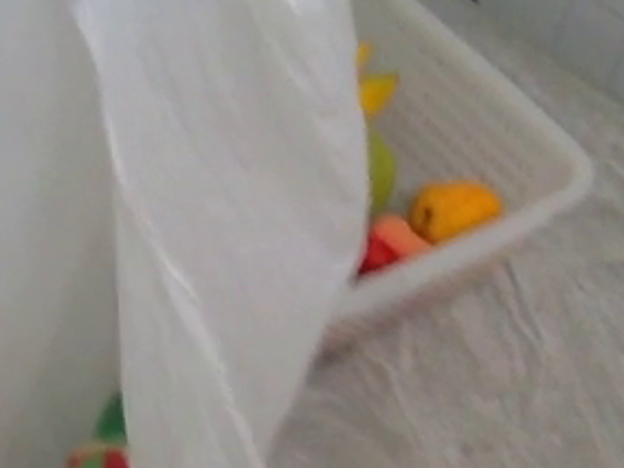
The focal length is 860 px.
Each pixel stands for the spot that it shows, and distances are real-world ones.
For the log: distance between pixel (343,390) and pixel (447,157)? About 19.3 cm
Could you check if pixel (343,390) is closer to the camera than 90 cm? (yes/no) Yes
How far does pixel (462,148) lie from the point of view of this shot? About 60.7 cm
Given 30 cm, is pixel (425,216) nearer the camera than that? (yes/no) No
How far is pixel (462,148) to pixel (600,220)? About 13.2 cm
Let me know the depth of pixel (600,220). About 64.9 cm
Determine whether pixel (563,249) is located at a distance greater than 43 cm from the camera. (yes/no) Yes
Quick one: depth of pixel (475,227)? About 55.1 cm
